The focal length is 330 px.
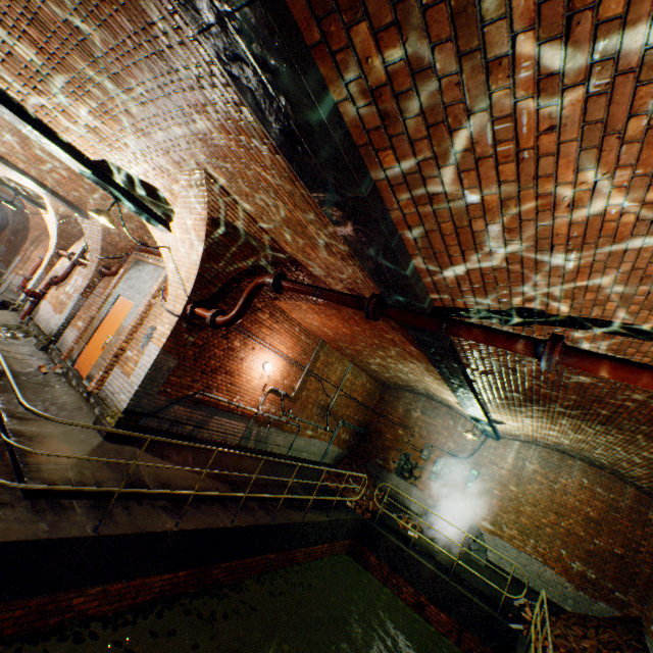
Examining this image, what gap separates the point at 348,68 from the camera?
179 cm

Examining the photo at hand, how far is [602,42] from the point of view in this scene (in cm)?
140

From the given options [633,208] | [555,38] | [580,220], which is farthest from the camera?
[580,220]

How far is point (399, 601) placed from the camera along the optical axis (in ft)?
30.2

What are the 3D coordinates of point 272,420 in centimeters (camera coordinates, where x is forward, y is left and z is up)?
(970, 159, -280)

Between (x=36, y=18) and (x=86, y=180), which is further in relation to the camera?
(x=86, y=180)

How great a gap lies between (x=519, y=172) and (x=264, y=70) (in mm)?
1659

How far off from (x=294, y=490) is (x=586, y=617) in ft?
28.1

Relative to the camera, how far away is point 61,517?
418 cm

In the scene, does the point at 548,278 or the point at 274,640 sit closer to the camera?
the point at 548,278

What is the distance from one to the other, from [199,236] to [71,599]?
540cm

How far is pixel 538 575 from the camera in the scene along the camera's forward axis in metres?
9.80

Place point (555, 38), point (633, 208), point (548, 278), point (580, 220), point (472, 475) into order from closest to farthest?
1. point (555, 38)
2. point (633, 208)
3. point (580, 220)
4. point (548, 278)
5. point (472, 475)

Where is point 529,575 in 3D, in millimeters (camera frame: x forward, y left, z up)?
(9891, -6135, -7557)

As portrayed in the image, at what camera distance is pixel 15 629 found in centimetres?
381

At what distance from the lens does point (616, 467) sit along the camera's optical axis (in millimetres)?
8781

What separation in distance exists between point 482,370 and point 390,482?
9.00 m

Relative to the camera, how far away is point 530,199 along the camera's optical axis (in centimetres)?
223

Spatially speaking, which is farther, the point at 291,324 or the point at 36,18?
the point at 291,324

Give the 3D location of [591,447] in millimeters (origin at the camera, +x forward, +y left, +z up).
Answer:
(8211, -6659, -3041)

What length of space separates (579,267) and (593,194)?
2.72ft

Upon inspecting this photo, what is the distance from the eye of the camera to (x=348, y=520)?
32.8 ft

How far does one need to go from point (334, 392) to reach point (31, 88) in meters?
10.2
